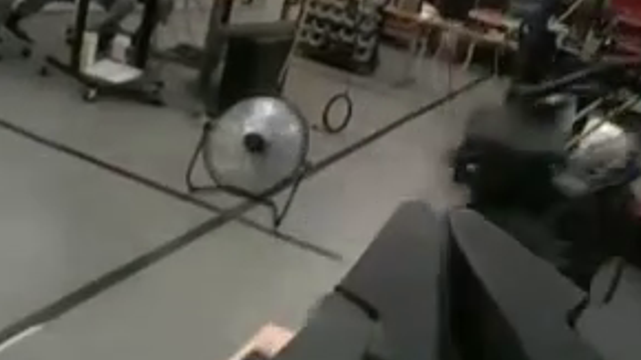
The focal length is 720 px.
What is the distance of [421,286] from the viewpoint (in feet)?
0.263

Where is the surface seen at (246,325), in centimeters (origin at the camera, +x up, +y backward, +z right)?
(-53.7, -276.9, -26.8)

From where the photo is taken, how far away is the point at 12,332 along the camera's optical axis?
2490 millimetres

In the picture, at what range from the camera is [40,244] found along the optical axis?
9.954 ft

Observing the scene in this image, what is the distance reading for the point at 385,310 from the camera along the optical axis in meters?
0.073

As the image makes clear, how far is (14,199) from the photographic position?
131.27 inches

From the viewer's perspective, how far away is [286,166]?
3.868 meters

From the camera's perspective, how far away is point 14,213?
3228 mm

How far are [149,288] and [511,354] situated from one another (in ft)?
9.605

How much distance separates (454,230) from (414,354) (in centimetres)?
3.5

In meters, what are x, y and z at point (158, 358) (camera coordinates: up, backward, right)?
(-0.589, -2.505, -0.533)

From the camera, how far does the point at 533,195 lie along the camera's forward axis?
0.424 metres

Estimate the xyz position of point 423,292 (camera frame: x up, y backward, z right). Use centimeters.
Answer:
(-1.2, -7.9, 1.1)

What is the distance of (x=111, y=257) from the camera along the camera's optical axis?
9.973 feet
